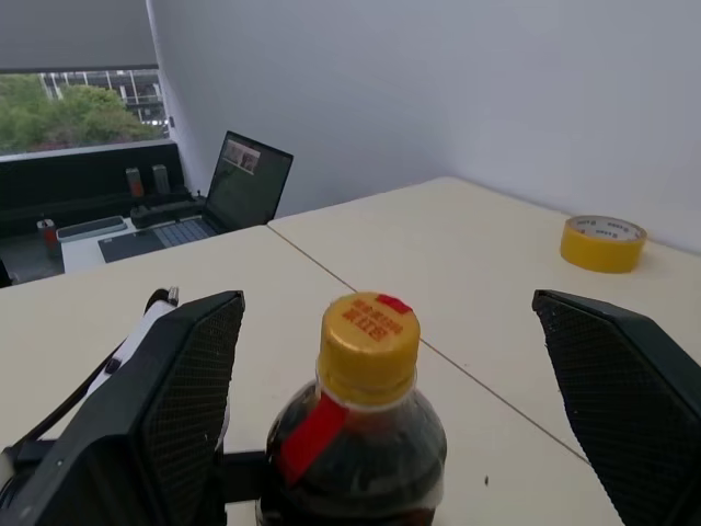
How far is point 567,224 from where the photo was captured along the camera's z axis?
1.667ft

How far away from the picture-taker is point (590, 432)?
81 millimetres

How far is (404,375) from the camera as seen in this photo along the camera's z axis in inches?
3.99

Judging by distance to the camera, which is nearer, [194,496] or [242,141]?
[194,496]

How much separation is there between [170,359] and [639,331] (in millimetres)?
77

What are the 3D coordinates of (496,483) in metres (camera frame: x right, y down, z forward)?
(0.091, 0.130, 0.255)

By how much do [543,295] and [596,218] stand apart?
0.50m

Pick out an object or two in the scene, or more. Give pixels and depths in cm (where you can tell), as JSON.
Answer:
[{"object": "open laptop", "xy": [246, 182]}, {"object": "yellow cap", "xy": [369, 341], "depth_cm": 9.7}]

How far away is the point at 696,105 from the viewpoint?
48.0cm

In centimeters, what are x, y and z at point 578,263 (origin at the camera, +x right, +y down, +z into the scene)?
(26.8, -0.2, 48.7)

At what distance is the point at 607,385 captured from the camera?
2.99 inches

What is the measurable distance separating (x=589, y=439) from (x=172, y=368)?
7.6cm

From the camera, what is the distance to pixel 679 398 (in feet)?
0.20

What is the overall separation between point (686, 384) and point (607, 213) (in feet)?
2.01

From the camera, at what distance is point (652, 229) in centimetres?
54.3

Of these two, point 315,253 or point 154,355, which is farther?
point 315,253

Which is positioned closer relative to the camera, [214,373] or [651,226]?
[214,373]

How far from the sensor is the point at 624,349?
71mm
